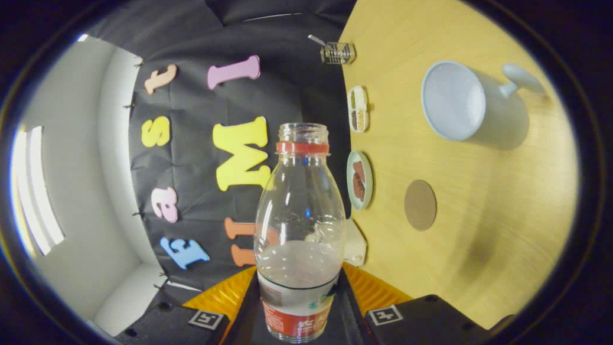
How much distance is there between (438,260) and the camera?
24.8 cm

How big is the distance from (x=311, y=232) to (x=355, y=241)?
532 mm

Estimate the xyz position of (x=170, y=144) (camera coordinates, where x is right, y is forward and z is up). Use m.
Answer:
(-0.772, 0.902, 0.205)

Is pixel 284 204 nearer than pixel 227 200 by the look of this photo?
Yes

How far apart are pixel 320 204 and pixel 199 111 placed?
3.360ft

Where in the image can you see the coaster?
(420, 205)

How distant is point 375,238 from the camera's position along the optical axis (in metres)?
0.53

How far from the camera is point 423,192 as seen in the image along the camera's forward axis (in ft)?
1.07

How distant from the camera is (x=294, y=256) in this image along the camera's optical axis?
0.10 metres

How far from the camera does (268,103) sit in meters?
0.81

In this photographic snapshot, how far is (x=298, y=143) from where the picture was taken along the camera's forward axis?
0.10m

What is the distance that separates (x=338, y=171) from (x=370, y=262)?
44.0 centimetres

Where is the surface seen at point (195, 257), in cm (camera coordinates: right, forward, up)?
(-72.2, 98.9, -62.4)

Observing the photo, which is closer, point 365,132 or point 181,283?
point 365,132

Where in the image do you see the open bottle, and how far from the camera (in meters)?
(300, 234), 0.097 meters

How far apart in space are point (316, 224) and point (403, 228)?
1.259 ft

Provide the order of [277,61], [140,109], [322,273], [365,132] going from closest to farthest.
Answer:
[322,273], [365,132], [277,61], [140,109]

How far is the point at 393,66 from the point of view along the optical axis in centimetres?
37.5

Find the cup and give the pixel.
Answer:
[458, 101]

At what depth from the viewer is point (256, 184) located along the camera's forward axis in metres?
0.87
